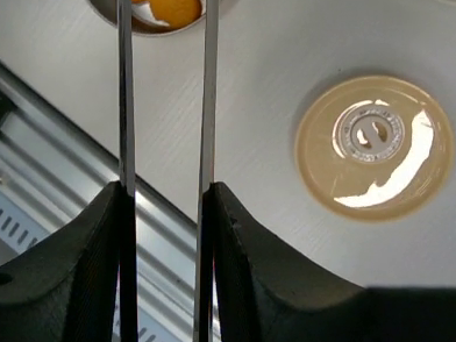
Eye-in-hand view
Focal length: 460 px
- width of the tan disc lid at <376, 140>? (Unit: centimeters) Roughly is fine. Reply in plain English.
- The tan disc lid at <376, 140> is approximately 11 cm in width.
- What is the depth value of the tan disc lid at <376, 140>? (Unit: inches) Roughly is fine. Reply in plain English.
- Looking through the camera, the tan disc lid at <376, 140> is about 14 in away.
